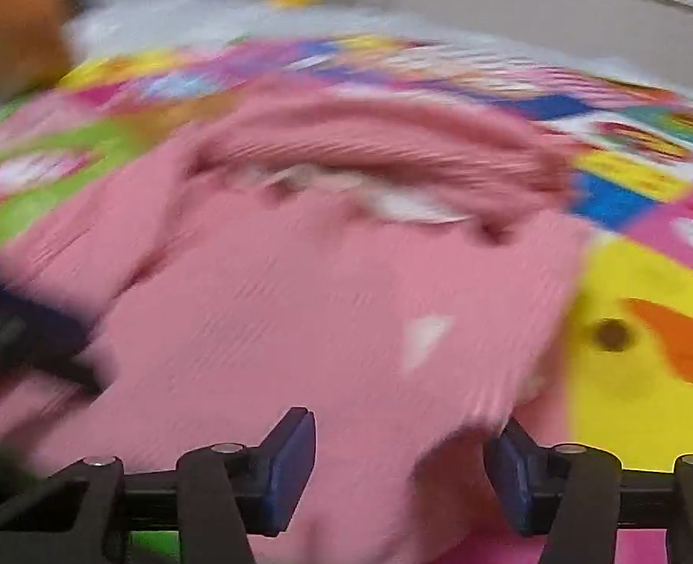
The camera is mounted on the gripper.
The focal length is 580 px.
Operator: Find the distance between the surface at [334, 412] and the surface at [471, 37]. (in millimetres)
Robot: Approximately 1158 millimetres.
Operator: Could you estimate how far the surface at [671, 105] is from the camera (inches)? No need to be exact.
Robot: Looks like 32 inches.
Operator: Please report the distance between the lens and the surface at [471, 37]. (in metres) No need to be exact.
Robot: Approximately 1.17 metres.
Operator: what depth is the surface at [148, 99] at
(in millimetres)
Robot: Around 561 millimetres.
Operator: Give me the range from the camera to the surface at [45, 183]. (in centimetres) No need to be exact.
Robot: Depth: 36 centimetres.
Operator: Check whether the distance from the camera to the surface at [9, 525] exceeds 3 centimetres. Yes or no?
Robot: yes
